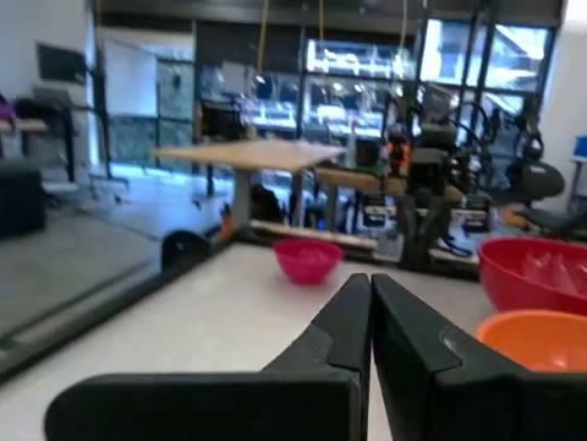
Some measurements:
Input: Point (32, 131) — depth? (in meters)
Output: It's about 3.5 m away.
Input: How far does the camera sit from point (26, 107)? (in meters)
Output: 3.6 m.
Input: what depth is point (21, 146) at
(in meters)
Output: The camera is 3.5 m from point (21, 146).
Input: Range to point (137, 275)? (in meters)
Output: About 2.6 m.
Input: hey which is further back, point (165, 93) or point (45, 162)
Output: Point (165, 93), I'd say.
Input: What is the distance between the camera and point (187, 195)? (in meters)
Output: 4.7 m or so.
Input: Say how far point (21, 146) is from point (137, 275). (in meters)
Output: I get 1.9 m.
